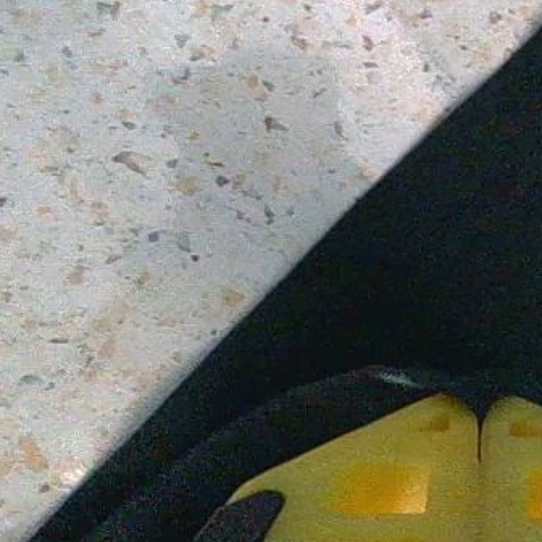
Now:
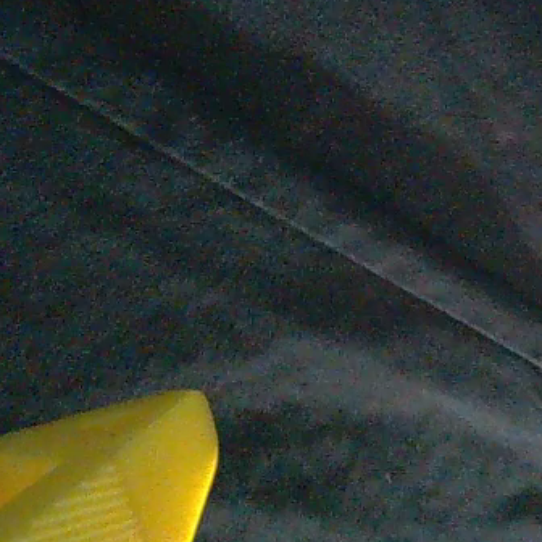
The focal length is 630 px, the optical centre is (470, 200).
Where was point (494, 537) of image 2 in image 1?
out of view
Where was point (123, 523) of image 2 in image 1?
on the gripper
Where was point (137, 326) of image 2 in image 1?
moved
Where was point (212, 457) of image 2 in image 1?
on the gripper
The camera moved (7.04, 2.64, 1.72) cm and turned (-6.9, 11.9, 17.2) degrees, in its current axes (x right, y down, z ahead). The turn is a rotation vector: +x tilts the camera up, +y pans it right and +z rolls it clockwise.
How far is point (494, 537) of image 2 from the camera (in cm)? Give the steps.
Same point in image 1: out of view, so can't triangulate
Estimated depth: about 20.2 cm
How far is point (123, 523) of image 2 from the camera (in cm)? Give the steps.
Same point in image 1: it moves with the camera, so can't triangulate
Estimated depth: about 7.2 cm
